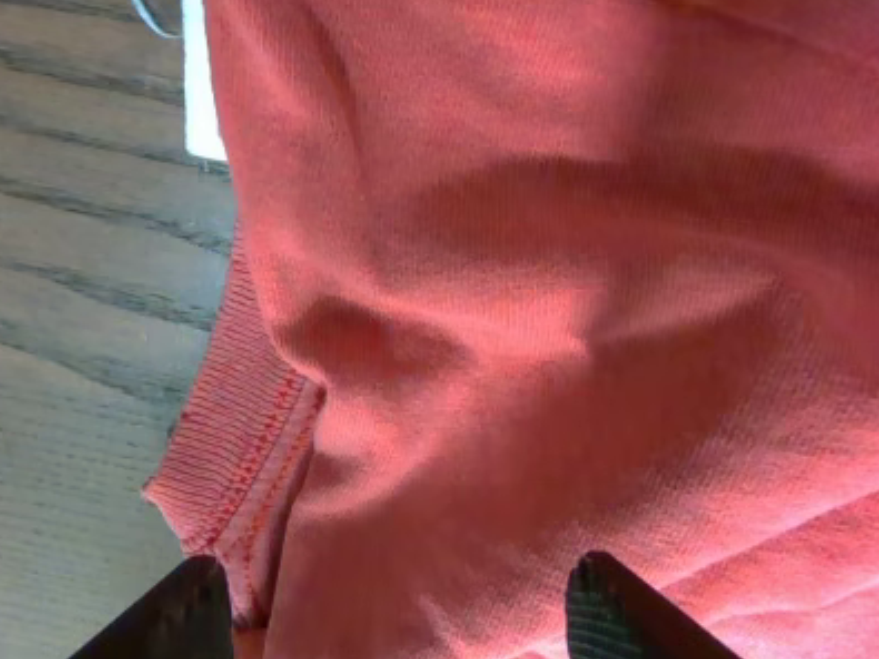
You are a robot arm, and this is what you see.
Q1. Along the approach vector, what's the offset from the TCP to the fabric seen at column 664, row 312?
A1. 2.2 centimetres

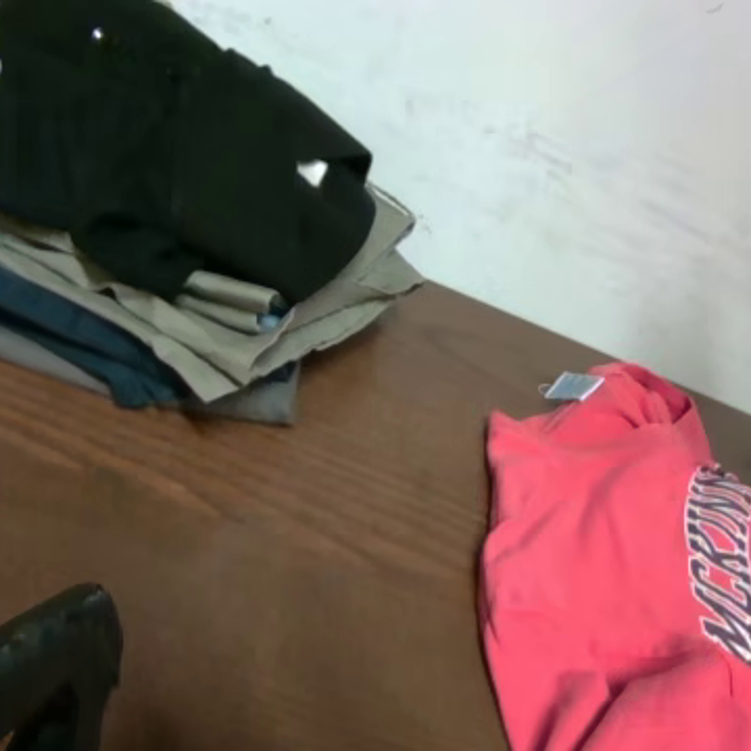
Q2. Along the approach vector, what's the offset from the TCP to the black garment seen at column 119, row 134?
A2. 27.4 centimetres

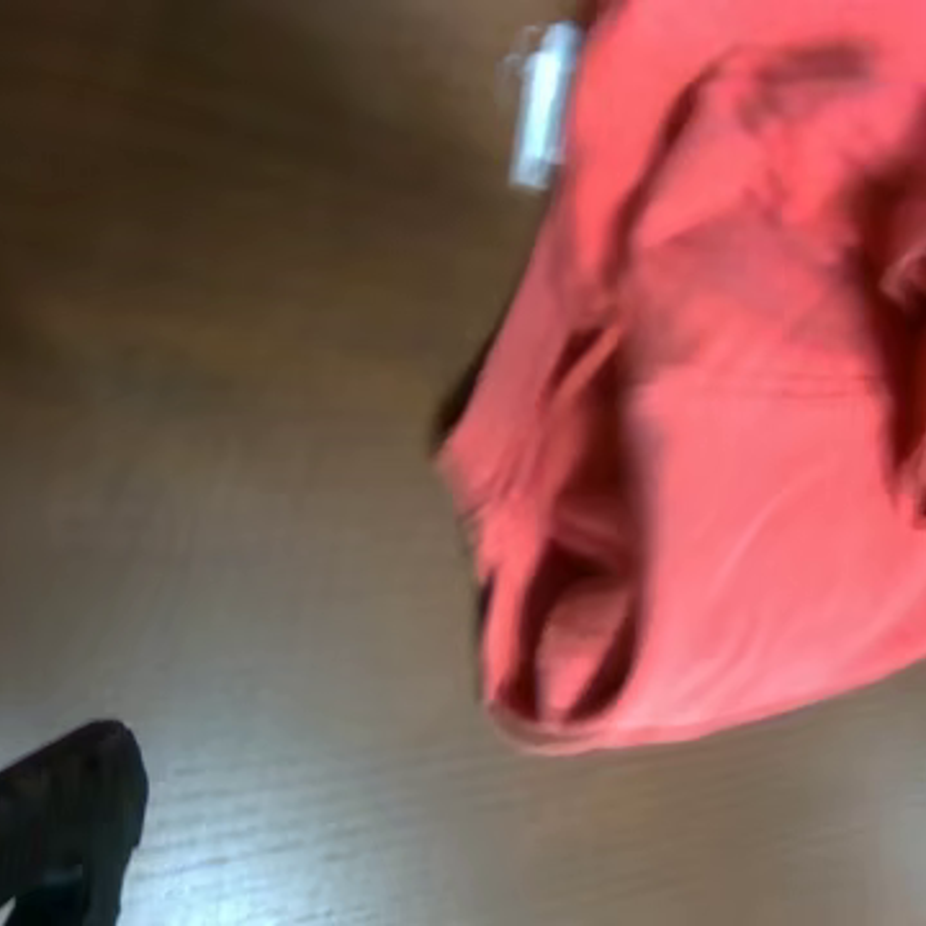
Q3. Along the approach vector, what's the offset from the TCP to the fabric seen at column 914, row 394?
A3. 13.5 centimetres

